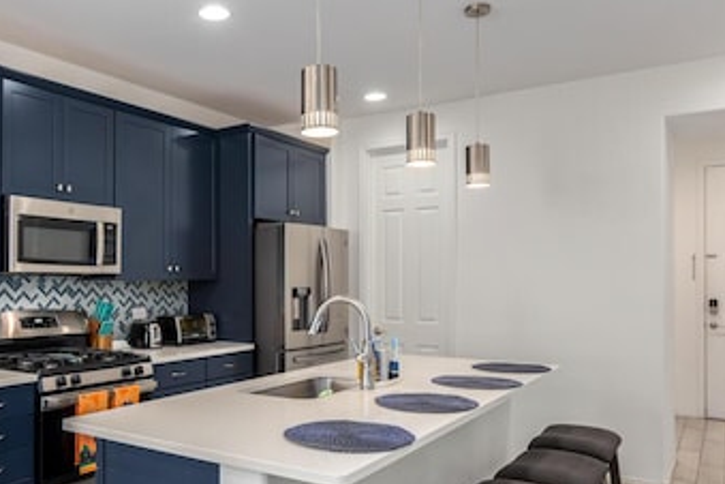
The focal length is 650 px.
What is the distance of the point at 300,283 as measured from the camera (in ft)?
15.4

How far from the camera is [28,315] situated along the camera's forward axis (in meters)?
3.51

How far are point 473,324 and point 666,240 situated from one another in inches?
53.3

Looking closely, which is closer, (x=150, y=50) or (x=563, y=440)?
(x=563, y=440)

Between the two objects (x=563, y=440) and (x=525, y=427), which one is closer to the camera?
(x=563, y=440)

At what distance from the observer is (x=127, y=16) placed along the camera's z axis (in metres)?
3.26

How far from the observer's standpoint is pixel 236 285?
4.67 m

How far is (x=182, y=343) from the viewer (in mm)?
4426

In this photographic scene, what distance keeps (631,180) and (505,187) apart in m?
0.81

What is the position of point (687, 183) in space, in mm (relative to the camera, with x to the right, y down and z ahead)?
(2953, -523, 6612)

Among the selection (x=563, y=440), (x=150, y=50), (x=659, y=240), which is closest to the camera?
(x=563, y=440)

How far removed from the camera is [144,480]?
1.90 meters

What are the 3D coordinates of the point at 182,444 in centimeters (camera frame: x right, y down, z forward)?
(-50, 56, 173)

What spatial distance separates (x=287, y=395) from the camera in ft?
9.05

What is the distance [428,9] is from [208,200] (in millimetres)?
2117

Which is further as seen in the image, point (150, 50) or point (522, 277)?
point (522, 277)

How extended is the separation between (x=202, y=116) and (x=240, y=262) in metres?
1.28

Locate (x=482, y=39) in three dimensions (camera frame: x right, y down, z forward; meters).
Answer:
(0.65, -1.13, 3.89)

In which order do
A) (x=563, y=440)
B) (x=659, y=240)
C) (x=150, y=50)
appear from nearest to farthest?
(x=563, y=440), (x=150, y=50), (x=659, y=240)

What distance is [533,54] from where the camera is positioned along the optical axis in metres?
4.20

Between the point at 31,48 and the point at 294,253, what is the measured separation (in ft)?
6.99

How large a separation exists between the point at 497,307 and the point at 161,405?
10.4 feet

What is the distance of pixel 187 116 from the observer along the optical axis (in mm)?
4944
